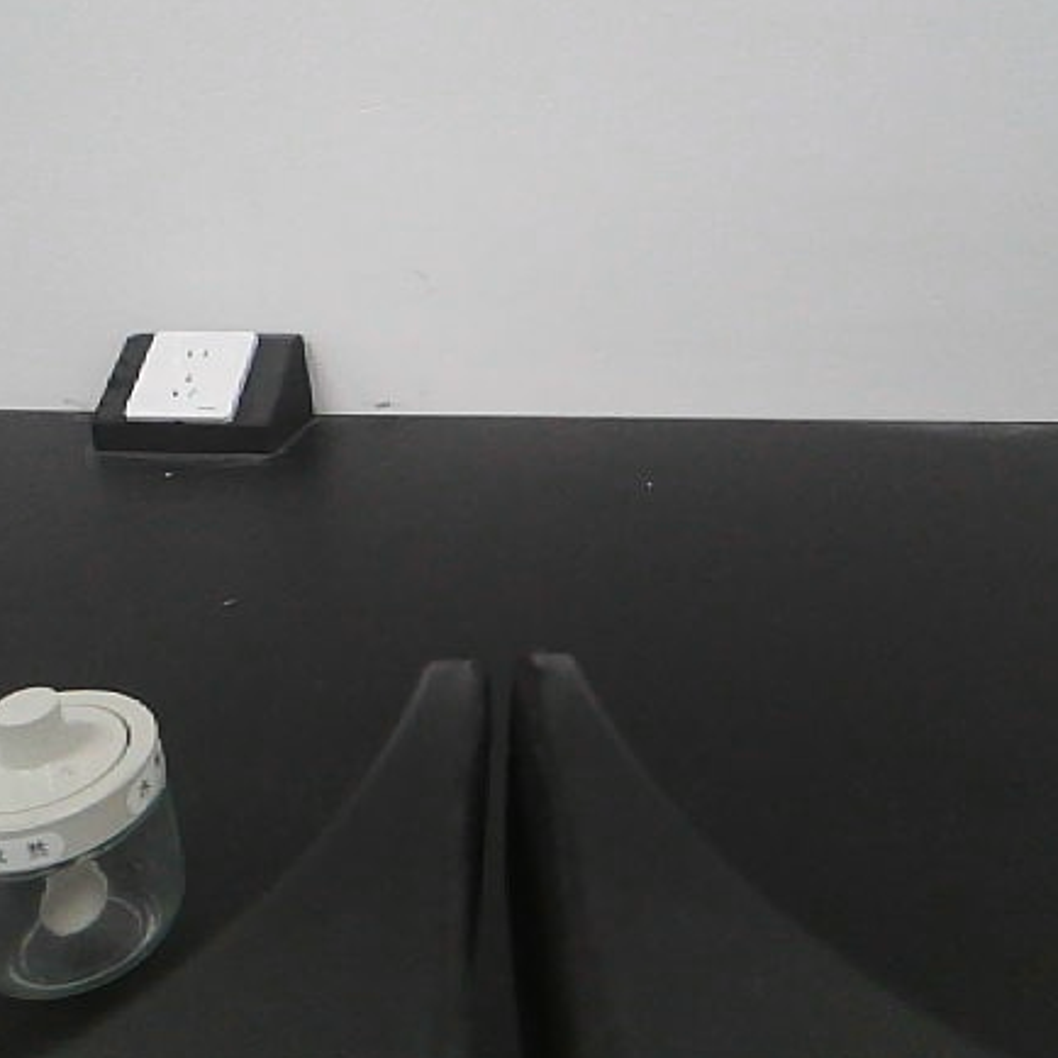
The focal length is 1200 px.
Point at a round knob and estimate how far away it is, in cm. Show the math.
Position in the image: (28, 717)
Opposite edges: (21, 690), (37, 763)
Apparent size = √((37 − 21)² + (763 − 690)²) = 75 px
True size ≈ 2.6 cm
Distance = focal length × true size ÷ apparent size = 1200 × 2.6 ÷ 75 = 41.6 cm
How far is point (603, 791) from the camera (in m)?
0.09
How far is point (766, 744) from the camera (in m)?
0.54
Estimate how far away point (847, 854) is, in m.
0.47
